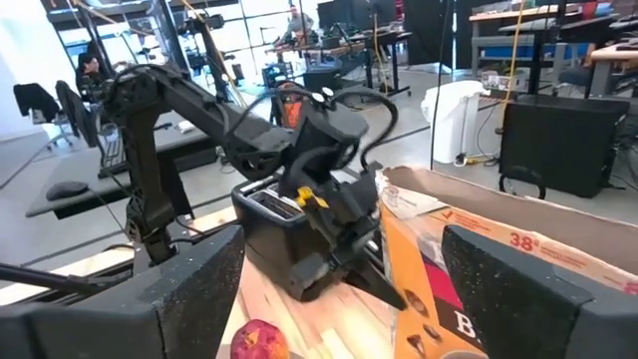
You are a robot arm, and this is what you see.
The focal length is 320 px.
<question>please estimate depth for the surface at 214,255
In cm, please.</question>
<answer>The depth is 8.3 cm.</answer>
<question>From the camera, how far is the surface at 159,137 (cm)?</question>
<answer>119.2 cm, roughly.</answer>
<question>What's the distance from my viewpoint to the surface at 586,39 (cm)?</question>
<answer>Around 202.8 cm.</answer>
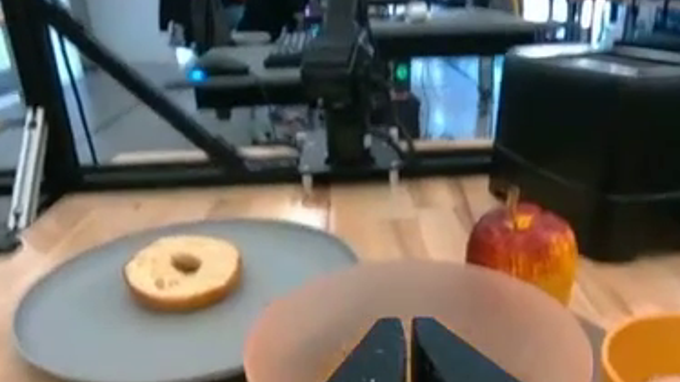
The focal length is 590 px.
<question>please estimate depth for the surface at 655,186
In cm, please.</question>
<answer>The depth is 49.3 cm.</answer>
<question>From the camera, how far is the surface at 431,160 (cm)?</question>
<answer>76.2 cm, roughly.</answer>
<question>What's the distance from my viewpoint to the surface at 611,166 (cm)?</question>
<answer>Around 48.9 cm.</answer>
